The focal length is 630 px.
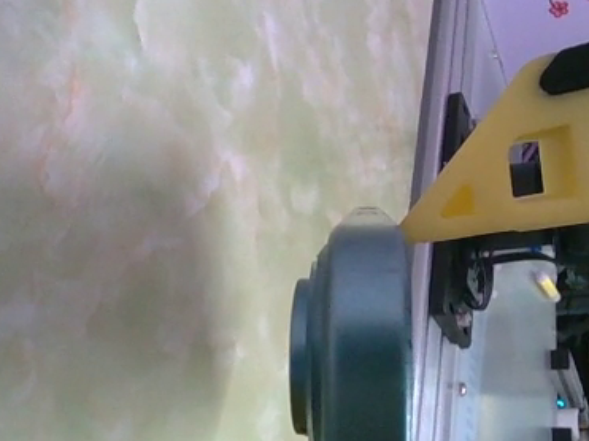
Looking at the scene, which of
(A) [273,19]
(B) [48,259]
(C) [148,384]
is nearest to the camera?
(B) [48,259]

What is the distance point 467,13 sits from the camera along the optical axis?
0.597 m

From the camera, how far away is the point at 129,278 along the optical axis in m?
0.172

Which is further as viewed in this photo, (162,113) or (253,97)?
(253,97)

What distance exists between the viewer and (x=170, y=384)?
0.180m

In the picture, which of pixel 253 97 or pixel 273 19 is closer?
pixel 253 97

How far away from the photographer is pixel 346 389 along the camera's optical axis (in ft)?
0.170

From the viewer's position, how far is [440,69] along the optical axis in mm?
496

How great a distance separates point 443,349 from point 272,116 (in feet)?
0.754

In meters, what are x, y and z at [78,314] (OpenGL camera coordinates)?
(-0.052, -0.023, -0.156)

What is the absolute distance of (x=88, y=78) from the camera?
0.557 feet

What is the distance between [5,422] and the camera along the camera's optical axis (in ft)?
0.445

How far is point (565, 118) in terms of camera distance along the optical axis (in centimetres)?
8.8

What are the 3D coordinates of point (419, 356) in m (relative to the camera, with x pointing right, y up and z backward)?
(0.075, -0.081, -0.365)

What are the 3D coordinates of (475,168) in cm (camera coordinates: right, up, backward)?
(2.8, 0.8, -9.6)

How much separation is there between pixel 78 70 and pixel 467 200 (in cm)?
11.3

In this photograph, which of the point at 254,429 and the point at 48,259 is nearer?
the point at 48,259

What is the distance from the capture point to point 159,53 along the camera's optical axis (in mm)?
196

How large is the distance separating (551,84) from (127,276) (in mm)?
122

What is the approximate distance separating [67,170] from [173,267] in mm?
44

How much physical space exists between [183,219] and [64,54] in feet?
0.185

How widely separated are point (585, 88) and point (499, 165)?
0.054 feet

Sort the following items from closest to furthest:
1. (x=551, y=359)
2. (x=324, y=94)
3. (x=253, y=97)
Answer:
(x=253, y=97)
(x=324, y=94)
(x=551, y=359)
